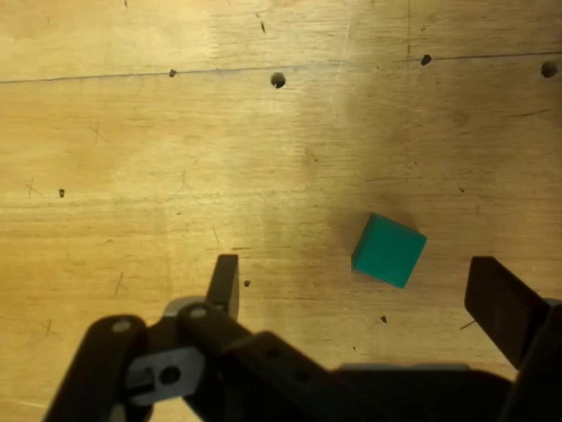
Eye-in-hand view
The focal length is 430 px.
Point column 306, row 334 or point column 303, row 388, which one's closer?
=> point column 303, row 388
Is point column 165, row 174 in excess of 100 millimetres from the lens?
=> yes
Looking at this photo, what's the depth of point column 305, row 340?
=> about 290 millimetres
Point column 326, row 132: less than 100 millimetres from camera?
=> no
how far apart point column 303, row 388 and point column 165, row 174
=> about 230 millimetres
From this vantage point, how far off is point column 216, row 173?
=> about 284 millimetres
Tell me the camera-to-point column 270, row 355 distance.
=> about 91 millimetres
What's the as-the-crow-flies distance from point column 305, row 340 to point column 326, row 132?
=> about 139 millimetres
